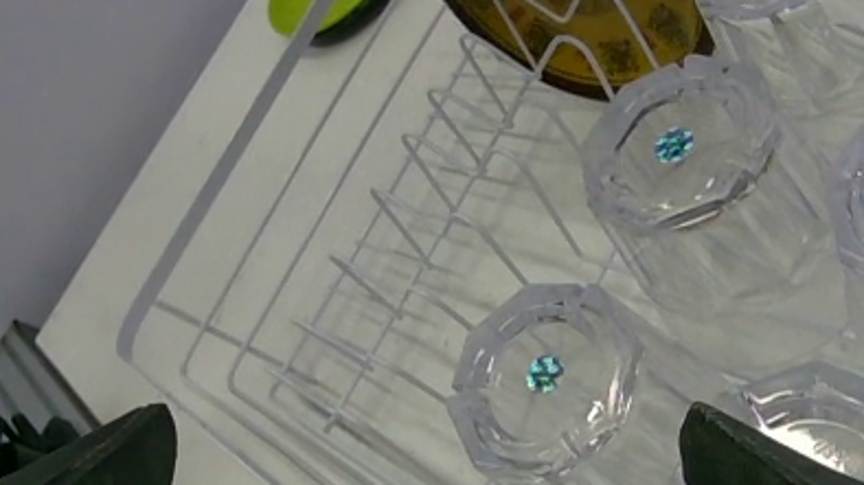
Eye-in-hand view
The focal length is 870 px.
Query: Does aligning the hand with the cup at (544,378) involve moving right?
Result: yes
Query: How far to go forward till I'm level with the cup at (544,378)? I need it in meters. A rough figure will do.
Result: 0.07 m
